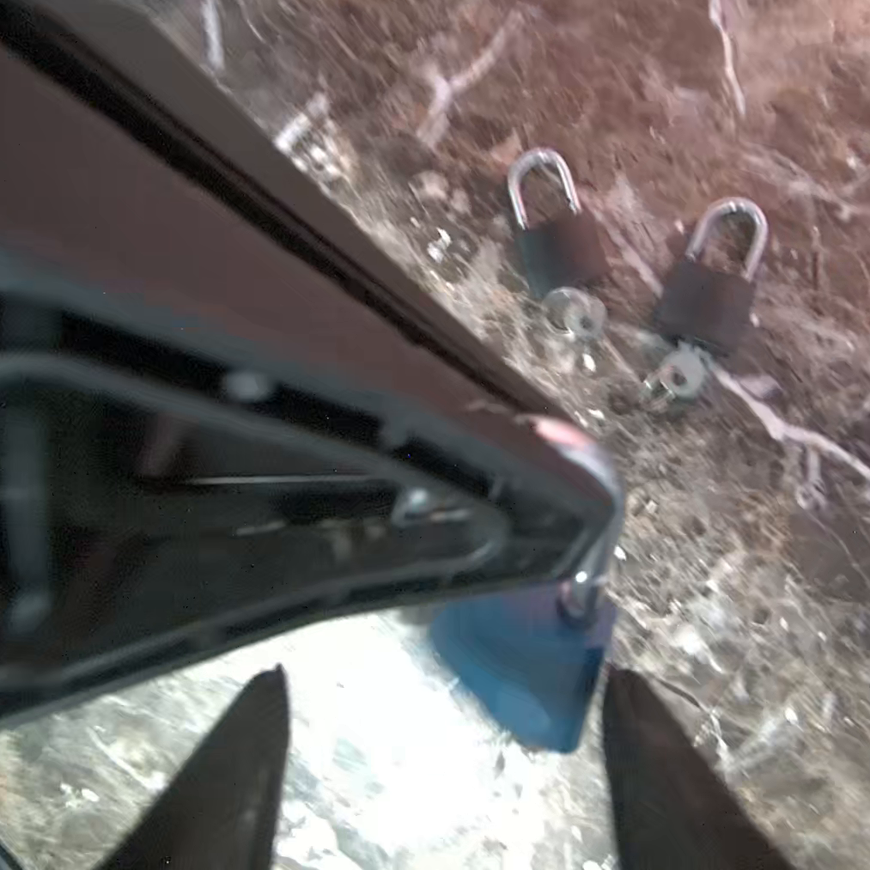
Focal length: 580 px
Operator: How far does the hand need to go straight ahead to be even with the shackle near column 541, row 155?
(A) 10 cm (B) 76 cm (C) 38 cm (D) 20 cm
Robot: (D)
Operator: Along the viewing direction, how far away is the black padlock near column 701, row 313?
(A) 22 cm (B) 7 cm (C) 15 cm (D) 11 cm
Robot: (A)
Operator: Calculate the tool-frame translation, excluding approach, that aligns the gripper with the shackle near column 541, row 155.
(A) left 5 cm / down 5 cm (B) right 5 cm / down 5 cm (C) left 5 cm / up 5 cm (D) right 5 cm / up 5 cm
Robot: (D)
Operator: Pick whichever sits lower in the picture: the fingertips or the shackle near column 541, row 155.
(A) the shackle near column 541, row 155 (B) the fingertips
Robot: (B)
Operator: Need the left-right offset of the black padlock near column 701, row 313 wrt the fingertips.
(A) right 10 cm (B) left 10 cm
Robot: (A)
